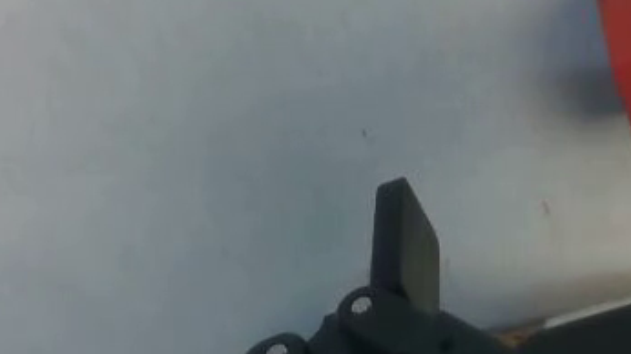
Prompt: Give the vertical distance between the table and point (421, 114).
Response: It's 0.0 centimetres up.

